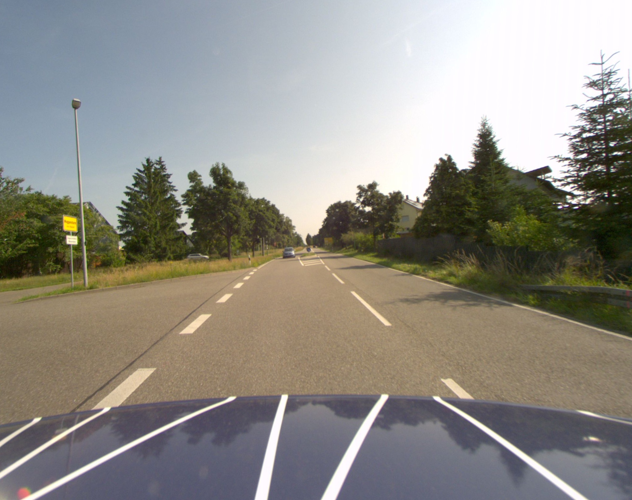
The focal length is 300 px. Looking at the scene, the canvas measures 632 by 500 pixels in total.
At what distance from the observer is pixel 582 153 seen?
10.4 m

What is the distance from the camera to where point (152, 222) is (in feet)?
125

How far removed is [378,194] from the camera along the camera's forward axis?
35.9 metres

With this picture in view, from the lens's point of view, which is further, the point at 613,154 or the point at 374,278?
the point at 374,278

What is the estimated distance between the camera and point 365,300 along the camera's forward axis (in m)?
8.46

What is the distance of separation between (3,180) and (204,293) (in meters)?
17.6

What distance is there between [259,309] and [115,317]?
3.73 m

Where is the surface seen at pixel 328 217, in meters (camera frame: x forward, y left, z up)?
(59.45, -2.16, 6.37)

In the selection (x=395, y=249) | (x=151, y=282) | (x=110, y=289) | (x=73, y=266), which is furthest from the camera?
(x=73, y=266)

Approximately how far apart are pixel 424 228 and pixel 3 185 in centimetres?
2714

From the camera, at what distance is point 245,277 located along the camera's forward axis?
51.4ft

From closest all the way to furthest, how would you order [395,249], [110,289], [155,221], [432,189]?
[110,289], [432,189], [395,249], [155,221]

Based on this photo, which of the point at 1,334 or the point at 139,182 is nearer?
the point at 1,334

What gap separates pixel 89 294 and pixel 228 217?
54.0ft

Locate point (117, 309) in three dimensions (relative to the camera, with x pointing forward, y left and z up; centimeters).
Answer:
(824, 594, -177)

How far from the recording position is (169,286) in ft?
42.6

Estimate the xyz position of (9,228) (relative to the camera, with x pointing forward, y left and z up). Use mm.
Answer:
(17802, 20700, 1433)

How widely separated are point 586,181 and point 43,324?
16.1 metres

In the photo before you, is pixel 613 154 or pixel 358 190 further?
pixel 358 190

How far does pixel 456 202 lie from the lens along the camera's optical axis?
787 inches

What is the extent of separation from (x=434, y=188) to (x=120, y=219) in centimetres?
3970

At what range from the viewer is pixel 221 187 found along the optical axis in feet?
90.5

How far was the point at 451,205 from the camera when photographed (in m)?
20.3
